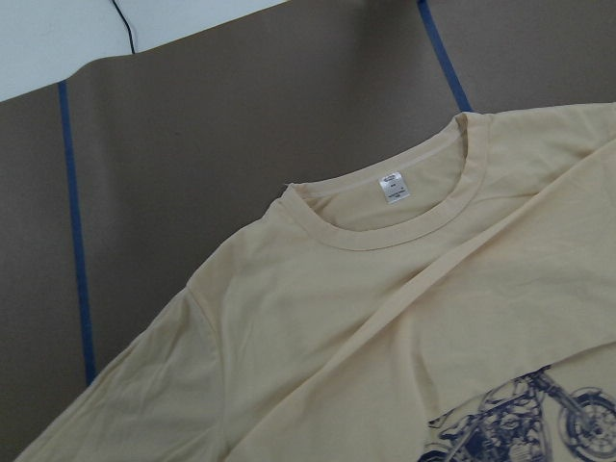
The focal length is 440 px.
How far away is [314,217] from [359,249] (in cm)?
5.2

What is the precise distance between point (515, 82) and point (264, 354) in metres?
0.340

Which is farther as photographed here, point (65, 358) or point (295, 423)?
point (65, 358)

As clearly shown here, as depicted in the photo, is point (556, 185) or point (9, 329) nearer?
point (556, 185)

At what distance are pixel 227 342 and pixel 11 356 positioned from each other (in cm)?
21.4

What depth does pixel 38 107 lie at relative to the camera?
49.8cm

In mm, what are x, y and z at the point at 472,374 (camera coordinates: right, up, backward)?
(129, -115, -352)

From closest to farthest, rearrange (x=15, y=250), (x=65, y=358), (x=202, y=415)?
(x=202, y=415) → (x=65, y=358) → (x=15, y=250)

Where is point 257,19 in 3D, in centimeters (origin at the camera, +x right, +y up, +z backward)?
(-5.6, 22.8, -48.3)

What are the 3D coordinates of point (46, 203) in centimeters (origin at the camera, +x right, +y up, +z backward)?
(-27.2, 2.7, -46.1)

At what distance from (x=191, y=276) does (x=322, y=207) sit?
13.9cm

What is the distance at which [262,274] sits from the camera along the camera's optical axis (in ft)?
1.323

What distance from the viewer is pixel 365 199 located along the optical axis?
0.408 meters

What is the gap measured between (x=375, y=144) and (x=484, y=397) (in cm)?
23.6

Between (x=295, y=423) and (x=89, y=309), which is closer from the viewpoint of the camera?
(x=295, y=423)

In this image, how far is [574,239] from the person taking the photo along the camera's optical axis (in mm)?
370

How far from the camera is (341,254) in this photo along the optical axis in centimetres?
39.7

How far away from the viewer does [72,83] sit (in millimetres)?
500

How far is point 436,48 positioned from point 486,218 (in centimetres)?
17.9

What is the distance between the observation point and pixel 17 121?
0.497 meters

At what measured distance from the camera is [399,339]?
1.210ft

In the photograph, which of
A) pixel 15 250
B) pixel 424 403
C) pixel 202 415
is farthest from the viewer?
pixel 15 250

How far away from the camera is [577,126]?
39.6 cm
